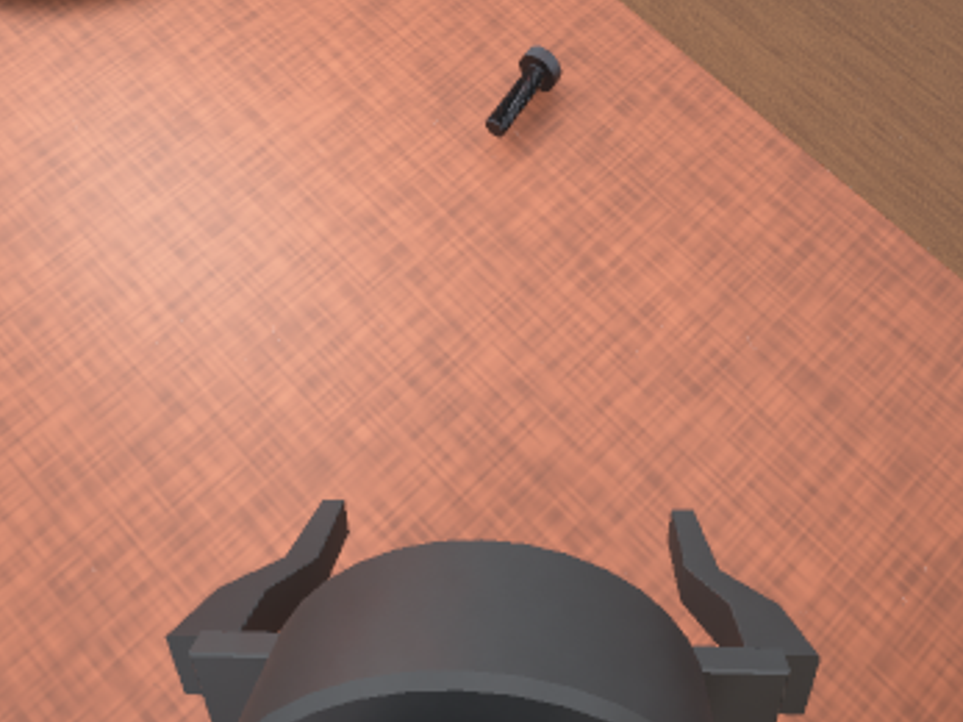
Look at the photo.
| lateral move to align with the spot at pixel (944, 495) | Right by 200 millimeters |
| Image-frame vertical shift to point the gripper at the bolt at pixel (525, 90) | Up |
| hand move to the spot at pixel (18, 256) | Left by 259 millimeters, up by 11 millimeters, forward by 192 millimeters |
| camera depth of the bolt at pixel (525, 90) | 364 millimeters |
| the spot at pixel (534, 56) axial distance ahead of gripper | 269 millimeters |
